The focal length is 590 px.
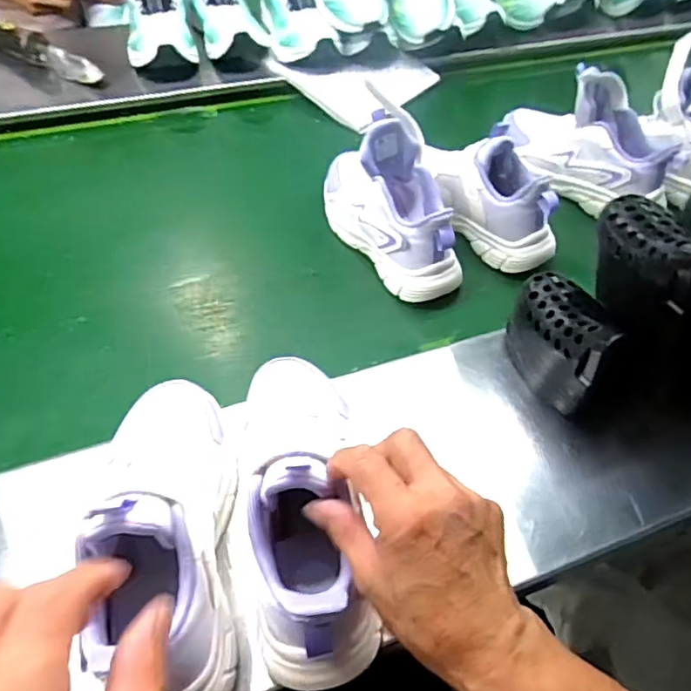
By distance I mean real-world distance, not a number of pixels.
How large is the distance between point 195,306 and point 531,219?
36.9cm

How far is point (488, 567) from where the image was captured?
30.1 centimetres

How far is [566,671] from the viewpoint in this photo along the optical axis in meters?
0.276

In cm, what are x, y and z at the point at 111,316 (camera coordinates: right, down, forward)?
(-24.0, -2.7, 64.6)

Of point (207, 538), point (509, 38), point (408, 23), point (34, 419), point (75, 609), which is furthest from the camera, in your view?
point (509, 38)

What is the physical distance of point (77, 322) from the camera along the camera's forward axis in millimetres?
641

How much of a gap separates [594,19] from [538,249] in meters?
0.668

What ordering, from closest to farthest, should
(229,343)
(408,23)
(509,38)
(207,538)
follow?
(207,538) → (229,343) → (408,23) → (509,38)

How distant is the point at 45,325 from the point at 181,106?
1.416 ft

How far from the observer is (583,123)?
27.78 inches

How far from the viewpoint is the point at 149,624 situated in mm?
244

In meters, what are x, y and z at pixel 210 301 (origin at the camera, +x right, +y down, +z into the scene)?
(-0.142, -0.044, 0.659)

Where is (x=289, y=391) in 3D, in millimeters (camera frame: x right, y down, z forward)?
(-43, 39, 482)

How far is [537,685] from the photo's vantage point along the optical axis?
0.877 ft

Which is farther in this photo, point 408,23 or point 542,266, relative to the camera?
point 408,23

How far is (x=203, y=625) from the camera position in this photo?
0.359m

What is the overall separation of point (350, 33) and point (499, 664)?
0.861 metres

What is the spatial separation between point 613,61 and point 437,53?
314 mm

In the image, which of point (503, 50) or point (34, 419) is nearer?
point (34, 419)

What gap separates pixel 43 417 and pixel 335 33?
2.137 feet

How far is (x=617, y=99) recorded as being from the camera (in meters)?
0.716

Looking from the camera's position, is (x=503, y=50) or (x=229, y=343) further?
(x=503, y=50)

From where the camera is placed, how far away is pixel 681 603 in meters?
0.987
